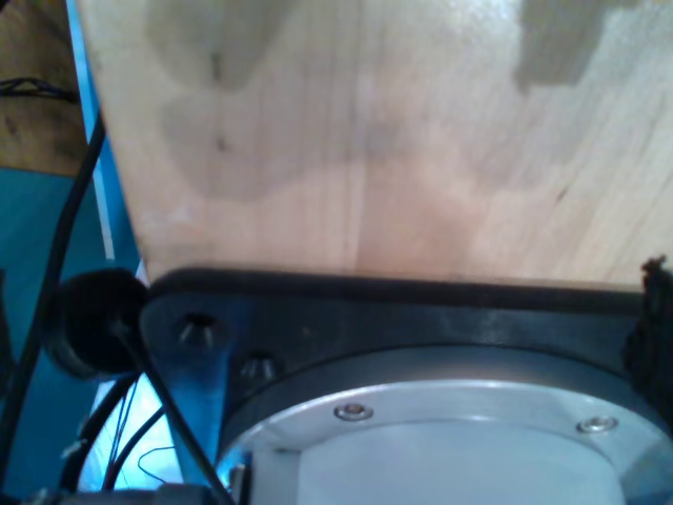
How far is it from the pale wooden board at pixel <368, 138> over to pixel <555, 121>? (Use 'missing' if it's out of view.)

The distance separating the pale wooden board at pixel <368, 138> and pixel <555, 121> is roughly 31 mm.

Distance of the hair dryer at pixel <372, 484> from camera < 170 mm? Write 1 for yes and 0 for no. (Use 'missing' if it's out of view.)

missing

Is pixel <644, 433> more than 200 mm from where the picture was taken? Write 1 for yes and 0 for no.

0

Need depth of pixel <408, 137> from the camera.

Pixel <408, 137> lies at roughly 108 mm from the camera.

